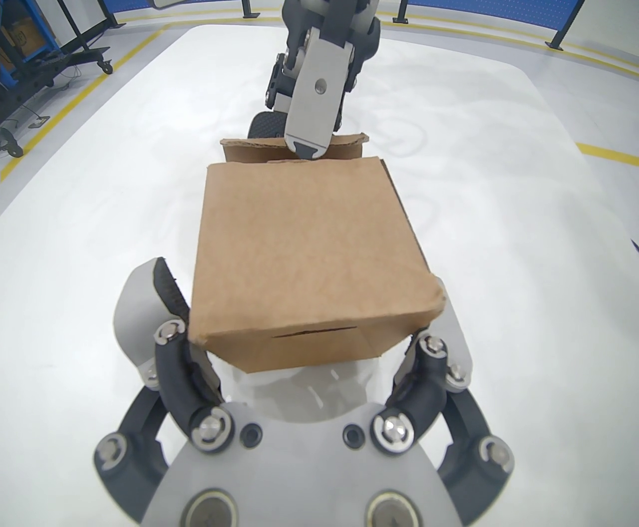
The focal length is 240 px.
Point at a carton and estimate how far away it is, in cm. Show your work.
Position in the image: (311, 269)
Opposite edges: (196, 257), (419, 248)
Apparent span = sqrt((419 - 196)^2 + (257 - 248)^2) = 223 px
Real span ≈ 8.1 cm
Depth = focal length * real span / apparent span = 240 * 8.1 / 223 = 8.7 cm
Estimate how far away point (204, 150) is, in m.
0.235
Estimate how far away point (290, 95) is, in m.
0.151
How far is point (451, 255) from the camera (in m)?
0.184
